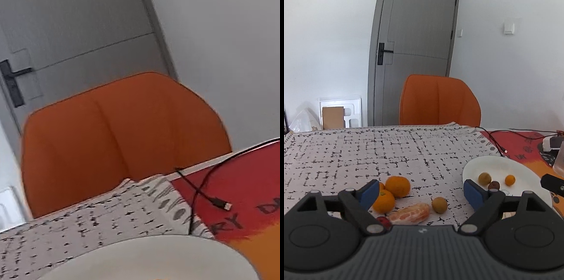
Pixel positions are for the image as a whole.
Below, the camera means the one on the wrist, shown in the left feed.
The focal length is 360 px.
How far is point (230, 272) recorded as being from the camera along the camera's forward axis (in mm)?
243

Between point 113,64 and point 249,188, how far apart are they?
1.392 metres

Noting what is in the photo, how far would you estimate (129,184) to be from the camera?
22.65 inches

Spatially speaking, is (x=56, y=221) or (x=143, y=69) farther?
(x=143, y=69)

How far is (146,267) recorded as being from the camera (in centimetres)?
29.6

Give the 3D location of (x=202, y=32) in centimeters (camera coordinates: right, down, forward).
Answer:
(25.0, -42.3, 137.4)

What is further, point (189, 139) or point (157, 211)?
point (189, 139)

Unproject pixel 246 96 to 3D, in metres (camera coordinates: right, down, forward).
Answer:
(0.373, -0.159, 1.240)

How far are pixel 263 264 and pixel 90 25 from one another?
159.1 centimetres

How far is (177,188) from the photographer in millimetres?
499

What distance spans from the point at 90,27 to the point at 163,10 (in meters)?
0.354

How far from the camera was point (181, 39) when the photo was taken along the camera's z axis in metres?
1.598

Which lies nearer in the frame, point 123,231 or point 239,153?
point 123,231

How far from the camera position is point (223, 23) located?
1197 millimetres

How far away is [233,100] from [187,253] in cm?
113.9

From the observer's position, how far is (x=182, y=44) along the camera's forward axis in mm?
1607

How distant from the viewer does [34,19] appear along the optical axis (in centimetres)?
163.0

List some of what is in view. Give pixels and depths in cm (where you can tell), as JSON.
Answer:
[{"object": "black cable", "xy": [220, 203]}, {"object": "white plate", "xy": [210, 267], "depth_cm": 26.1}]
